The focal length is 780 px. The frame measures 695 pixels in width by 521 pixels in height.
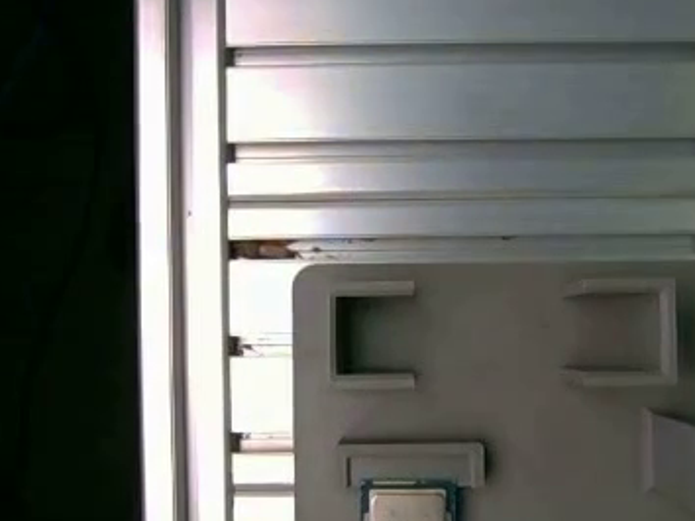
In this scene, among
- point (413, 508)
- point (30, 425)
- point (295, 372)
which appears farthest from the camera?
point (30, 425)

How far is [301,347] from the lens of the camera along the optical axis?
31.5cm

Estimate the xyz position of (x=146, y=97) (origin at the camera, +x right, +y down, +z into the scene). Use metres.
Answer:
(-0.083, -0.067, 0.331)

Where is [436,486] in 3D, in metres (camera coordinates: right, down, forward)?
(0.035, 0.088, 0.296)

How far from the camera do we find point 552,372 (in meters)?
0.309

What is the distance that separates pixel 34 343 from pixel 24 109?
34.7 centimetres

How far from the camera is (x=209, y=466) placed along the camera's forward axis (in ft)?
1.047

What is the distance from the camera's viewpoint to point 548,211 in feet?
1.058

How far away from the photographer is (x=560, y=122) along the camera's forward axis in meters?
0.324

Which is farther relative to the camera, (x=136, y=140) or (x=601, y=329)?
(x=136, y=140)

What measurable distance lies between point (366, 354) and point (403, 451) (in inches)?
1.63

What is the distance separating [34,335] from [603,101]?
1031 mm

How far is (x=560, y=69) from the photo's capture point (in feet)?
1.068

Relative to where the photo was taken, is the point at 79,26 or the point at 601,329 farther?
the point at 79,26

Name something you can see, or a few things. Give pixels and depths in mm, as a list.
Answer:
- cpu (411,514): 294 mm
- grey fixture plate (576,490): 305 mm

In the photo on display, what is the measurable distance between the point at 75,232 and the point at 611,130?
0.993 meters

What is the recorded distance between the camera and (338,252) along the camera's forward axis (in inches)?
12.83

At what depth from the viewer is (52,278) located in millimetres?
1169
